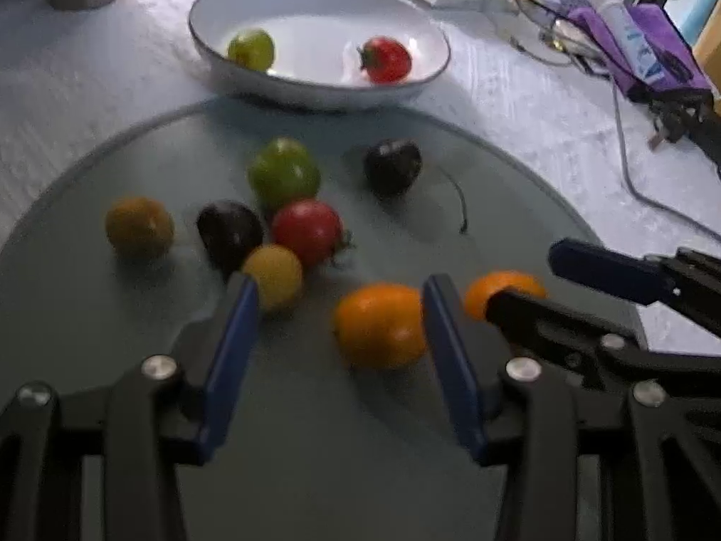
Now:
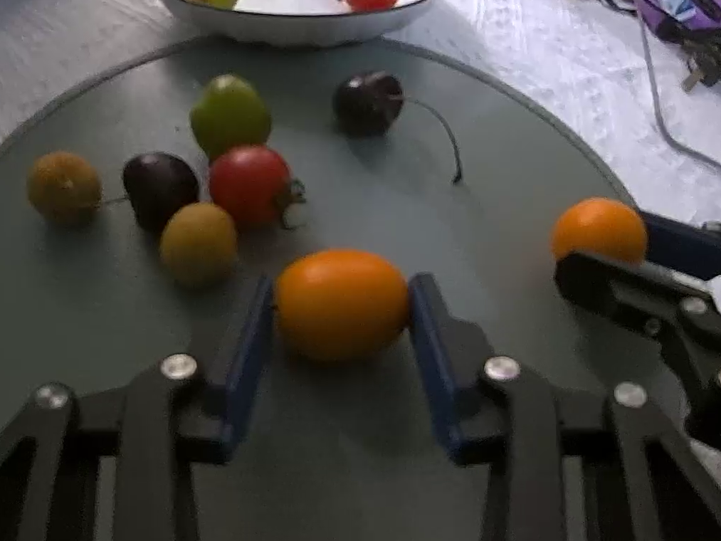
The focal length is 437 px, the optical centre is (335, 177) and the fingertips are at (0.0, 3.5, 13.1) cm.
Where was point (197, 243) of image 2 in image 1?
[273, 280]
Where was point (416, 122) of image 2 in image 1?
[430, 182]
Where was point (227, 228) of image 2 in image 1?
[296, 269]
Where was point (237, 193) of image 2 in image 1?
[301, 240]
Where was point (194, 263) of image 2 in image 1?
[270, 295]
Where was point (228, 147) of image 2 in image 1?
[287, 201]
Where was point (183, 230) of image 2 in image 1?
[261, 269]
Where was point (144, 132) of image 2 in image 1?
[201, 181]
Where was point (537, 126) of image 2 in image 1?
[524, 184]
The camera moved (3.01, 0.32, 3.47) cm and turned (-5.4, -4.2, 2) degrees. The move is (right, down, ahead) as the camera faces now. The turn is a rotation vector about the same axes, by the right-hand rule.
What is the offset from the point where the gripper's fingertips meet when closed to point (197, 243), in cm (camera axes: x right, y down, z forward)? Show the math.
Same point in image 1: (273, 280)
Lens distortion: small
With the camera's turn undone = (273, 280) rotated by (5.4, 4.2, -2) degrees = (309, 238)
Shift in x = 309 − 197 = 112 px
Pixels from centre = 309 − 335 = -26 px
Depth = (focal length × move right − pixels from centre × move ahead) / shift = (437 × 3.01 − (-26) × 3.47) / 112 = (1315.37 − (-90.22)) / 112 = 1405.59 / 112 = 12.5 cm
Right of the camera ≈ -4.2 cm
Down from the camera ≈ 2.0 cm
From the fingertips = (right, down, depth) − fingertips = (-4.2, 2.0, 12.5) − (0.0, 3.5, 13.1) = (-4.2, -1.5, -0.6) cm
Between the fingers? maybe
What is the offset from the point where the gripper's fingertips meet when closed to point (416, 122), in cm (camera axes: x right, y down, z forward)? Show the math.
Same point in image 1: (430, 182)
Lens distortion: small
With the camera's turn undone = (430, 182) rotated by (5.4, 4.2, -2) degrees = (464, 136)
Shift in x = 464 − 416 = 48 px
Pixels from centre = 464 − 335 = 129 px
Depth = (focal length × move right − pixels from centre × move ahead) / shift = (437 × 3.01 − 129 × 3.47) / 48 = (1315.37 − 447.63) / 48 = 867.74 / 48 = 18.1 cm
Right of the camera = (x − centre x) × depth / focal length = (416 − 335) × 18.1 / 437 = 3.4 cm
Down from the camera = (y − centre y) × depth / focal length = (122 − 177) × 18.1 / 437 = -2.3 cm
From the fingertips = (right, down, depth) − fingertips = (3.4, -2.3, 18.1) − (0.0, 3.5, 13.1) = (3.4, -5.8, 5.0) cm
Between the fingers? no
